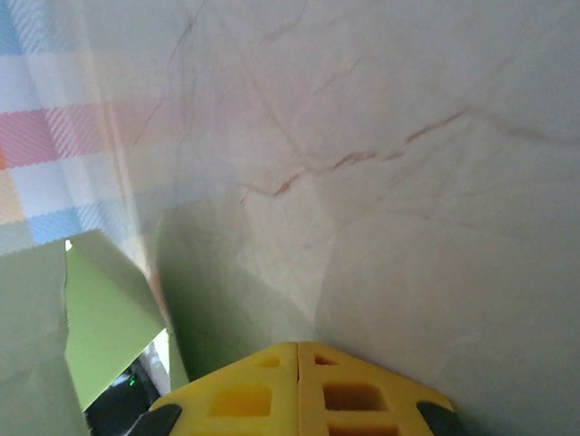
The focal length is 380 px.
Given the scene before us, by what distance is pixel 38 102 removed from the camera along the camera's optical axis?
642 mm

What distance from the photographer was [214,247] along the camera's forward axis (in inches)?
5.41

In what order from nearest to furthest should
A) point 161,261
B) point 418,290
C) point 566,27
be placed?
point 566,27 < point 418,290 < point 161,261

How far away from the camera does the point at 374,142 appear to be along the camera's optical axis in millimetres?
61

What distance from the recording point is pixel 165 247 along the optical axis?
0.647 ft

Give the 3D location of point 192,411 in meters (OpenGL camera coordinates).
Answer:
(-0.016, -0.032, -0.061)

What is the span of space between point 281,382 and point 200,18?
0.089 metres

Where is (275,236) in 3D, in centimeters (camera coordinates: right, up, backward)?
(-0.4, -0.5, -9.7)

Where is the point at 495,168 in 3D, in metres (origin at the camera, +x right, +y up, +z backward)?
(0.026, 0.006, -0.047)

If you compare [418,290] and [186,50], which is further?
[186,50]

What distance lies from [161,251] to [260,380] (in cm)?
15.2

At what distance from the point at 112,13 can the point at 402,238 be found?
0.526ft

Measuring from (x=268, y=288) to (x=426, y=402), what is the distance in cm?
5.6

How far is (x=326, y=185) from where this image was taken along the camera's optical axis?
75 millimetres

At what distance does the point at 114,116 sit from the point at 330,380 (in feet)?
0.631

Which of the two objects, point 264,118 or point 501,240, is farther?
point 264,118

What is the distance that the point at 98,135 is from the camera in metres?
0.262

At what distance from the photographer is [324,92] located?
0.067 metres

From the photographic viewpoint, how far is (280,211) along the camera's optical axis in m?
0.092

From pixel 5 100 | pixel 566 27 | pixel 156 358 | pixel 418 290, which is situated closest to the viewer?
pixel 566 27

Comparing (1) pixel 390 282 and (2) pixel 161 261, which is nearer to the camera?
(1) pixel 390 282

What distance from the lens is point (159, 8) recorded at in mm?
116

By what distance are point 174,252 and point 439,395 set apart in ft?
0.482
